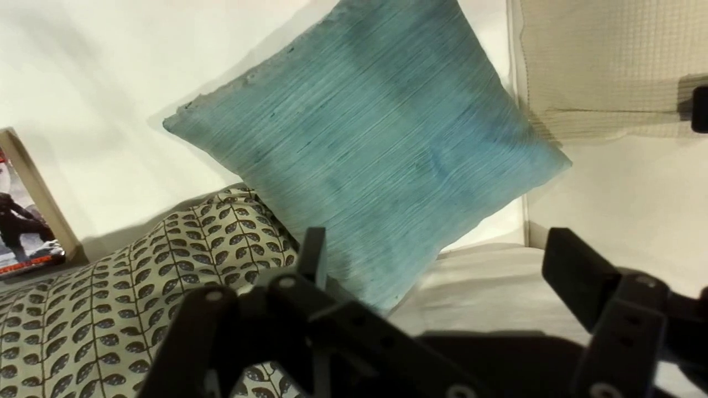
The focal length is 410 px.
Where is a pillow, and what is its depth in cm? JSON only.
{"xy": [369, 127], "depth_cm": 49.2}
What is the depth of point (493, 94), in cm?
52.8
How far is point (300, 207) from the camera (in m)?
0.512
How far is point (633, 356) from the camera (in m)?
0.079
